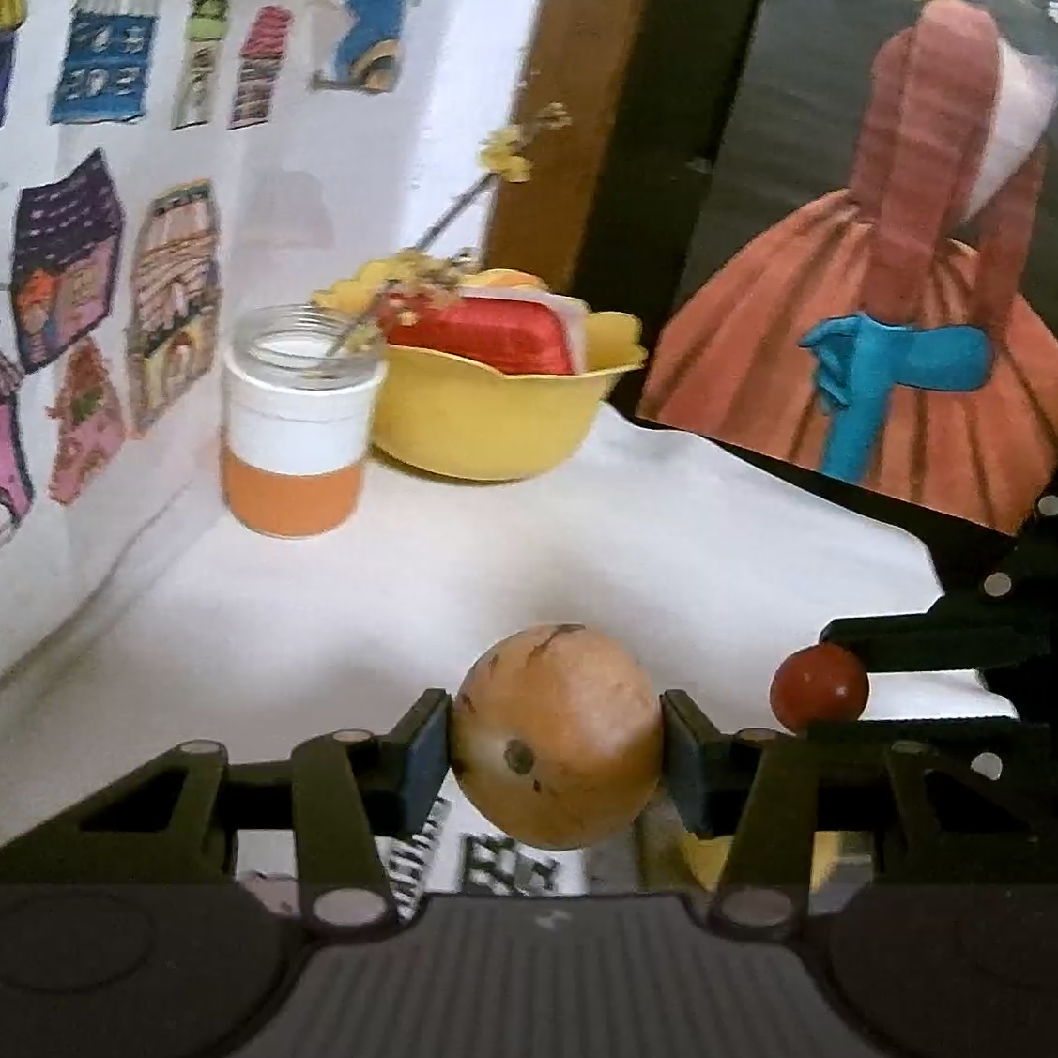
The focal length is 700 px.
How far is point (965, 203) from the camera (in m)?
0.639
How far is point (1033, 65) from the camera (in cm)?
52.8
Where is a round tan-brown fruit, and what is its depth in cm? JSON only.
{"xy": [555, 722], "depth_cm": 13.0}
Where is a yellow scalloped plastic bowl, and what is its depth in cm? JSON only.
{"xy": [451, 417], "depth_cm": 39.1}
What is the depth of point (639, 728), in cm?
13.4
